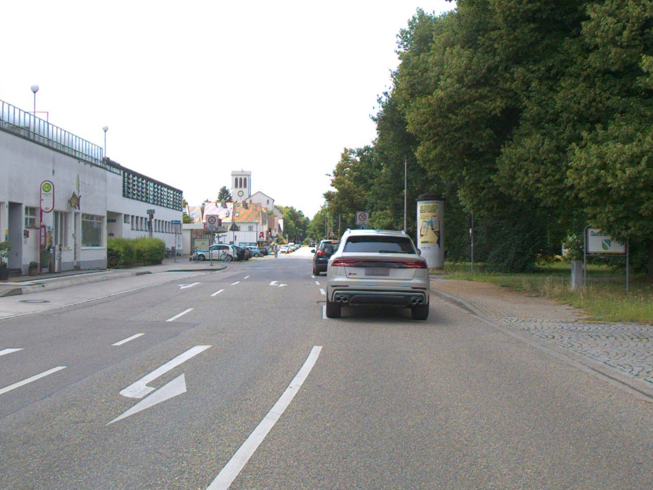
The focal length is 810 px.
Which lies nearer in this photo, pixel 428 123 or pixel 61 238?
pixel 428 123

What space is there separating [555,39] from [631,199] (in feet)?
18.5

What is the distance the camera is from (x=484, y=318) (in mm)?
16301

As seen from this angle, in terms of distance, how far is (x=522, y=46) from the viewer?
22.5 meters

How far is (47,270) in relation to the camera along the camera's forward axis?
32.5 metres

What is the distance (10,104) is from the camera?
1132 inches

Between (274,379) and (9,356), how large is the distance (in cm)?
437

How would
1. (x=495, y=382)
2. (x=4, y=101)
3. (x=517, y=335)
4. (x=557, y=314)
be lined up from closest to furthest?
1. (x=495, y=382)
2. (x=517, y=335)
3. (x=557, y=314)
4. (x=4, y=101)

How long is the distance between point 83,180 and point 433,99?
20356 millimetres

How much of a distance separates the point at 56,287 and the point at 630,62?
60.1ft

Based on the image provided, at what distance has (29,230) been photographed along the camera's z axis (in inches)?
1197

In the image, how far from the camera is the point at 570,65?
2199 centimetres

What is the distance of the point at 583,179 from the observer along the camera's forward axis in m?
19.9

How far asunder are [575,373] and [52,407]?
5.72 m

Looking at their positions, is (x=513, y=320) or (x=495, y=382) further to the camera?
(x=513, y=320)

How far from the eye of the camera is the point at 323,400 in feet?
24.5

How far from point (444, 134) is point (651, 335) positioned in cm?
1134

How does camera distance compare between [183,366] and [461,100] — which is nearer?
[183,366]

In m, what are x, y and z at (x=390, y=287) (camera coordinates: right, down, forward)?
(1.15, 0.72, 14.52)

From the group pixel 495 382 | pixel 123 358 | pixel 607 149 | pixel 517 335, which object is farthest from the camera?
pixel 607 149

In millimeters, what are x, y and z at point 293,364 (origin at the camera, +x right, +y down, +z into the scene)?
(-391, 1329, 9425)

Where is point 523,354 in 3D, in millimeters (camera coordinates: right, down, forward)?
(2642, 1395, 10978)

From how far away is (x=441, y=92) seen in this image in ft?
73.4
